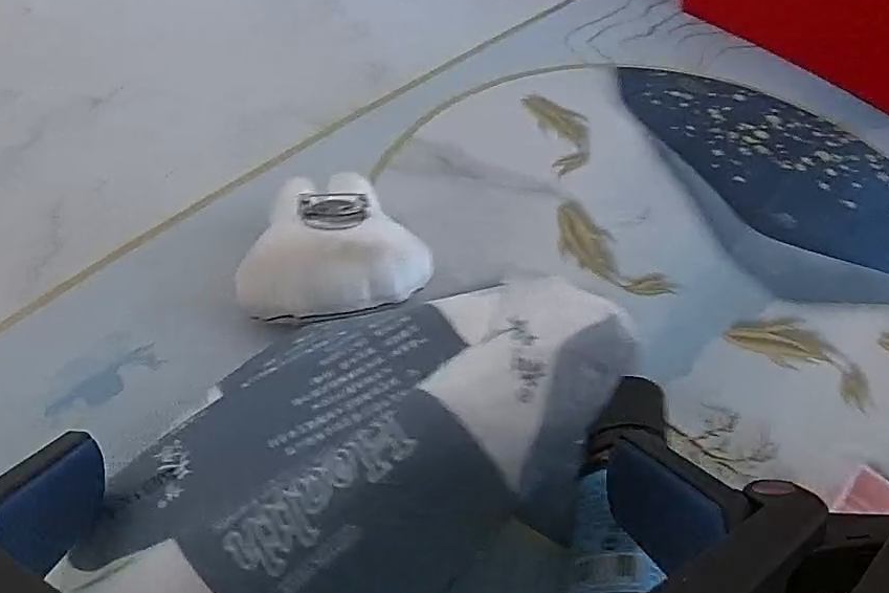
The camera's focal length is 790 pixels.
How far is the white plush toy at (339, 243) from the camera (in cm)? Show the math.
Actual size ≈ 4.8 cm
Edge pixels: (244, 256), (413, 233)
Apparent size = √((413 - 244)² + (256 - 233)²) = 171 px
Distance = focal length · actual size / apparent size = 790 · 4.8 / 171 = 22.2 cm
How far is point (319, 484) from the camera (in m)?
0.111
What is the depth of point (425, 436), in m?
0.115
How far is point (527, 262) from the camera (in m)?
0.242
